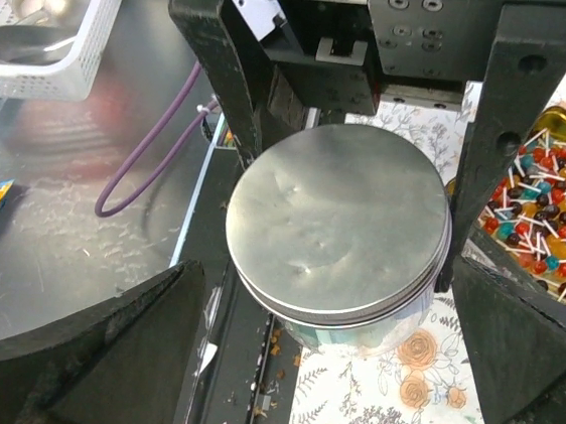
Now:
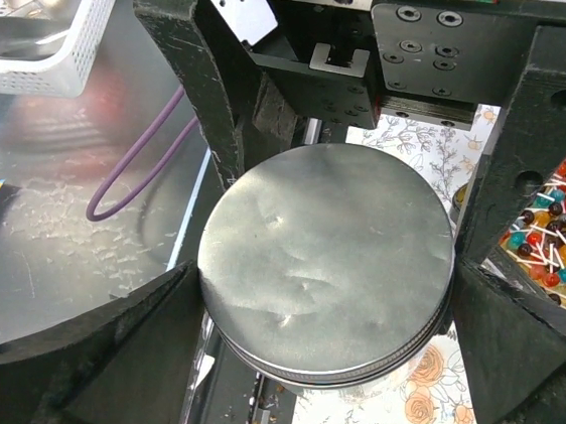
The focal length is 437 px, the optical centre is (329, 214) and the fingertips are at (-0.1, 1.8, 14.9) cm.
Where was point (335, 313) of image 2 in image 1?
[347, 263]
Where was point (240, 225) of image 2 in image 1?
[260, 195]
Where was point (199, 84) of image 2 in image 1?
[223, 74]
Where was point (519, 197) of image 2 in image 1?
[502, 157]
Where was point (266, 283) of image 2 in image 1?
[286, 242]
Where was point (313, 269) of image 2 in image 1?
[327, 228]
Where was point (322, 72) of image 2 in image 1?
[327, 62]
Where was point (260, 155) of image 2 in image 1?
[274, 138]
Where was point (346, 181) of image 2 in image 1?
[352, 155]
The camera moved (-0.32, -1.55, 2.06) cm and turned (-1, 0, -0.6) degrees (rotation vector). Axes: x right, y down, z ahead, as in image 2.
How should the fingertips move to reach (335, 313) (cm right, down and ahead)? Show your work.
Same point in image 1: (347, 263)
Lens distortion: small
With the camera's turn undone = (347, 263) rotated by (1, 0, 0.6) degrees = (346, 255)
Disparity in y = 255 - 313 = -58 px
Pixels from centre = 255 - 214 = 41 px
Depth = (focal length * move down - pixels from centre * move ahead) / disparity = (437 * (-1.55) - 41 * 2.06) / (-58) = (-677.35 - 84.46) / (-58) = -761.81 / (-58) = 13.1 cm
Right of the camera = (x - centre x) * depth / focal length = (335 - 329) * 13.1 / 437 = 0.2 cm
Down from the camera = (y - centre y) * depth / focal length = (313 - 214) * 13.1 / 437 = 3.0 cm
From the fingertips = (right, down, depth) - fingertips = (0.2, 3.0, 13.1) - (-0.1, 1.8, 14.9) = (0.3, 1.2, -1.8) cm
Between the fingers? yes
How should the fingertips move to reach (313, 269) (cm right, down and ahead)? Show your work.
Same point in image 1: (327, 228)
Lens distortion: small
With the camera's turn undone = (327, 228) rotated by (1, 0, 0.6) degrees = (327, 220)
Disparity in y = 220 - 269 = -49 px
Pixels from centre = 220 - 214 = 6 px
Depth = (focal length * move down - pixels from centre * move ahead) / disparity = (437 * (-1.55) - 6 * 2.06) / (-49) = (-677.35 - 12.36) / (-49) = -689.71 / (-49) = 14.1 cm
Right of the camera = (x - centre x) * depth / focal length = (313 - 329) * 14.1 / 437 = -0.5 cm
Down from the camera = (y - centre y) * depth / focal length = (269 - 214) * 14.1 / 437 = 1.8 cm
From the fingertips = (right, down, depth) - fingertips = (-0.5, 1.8, 14.1) - (-0.1, 1.8, 14.9) = (-0.4, 0.0, -0.8) cm
Between the fingers? yes
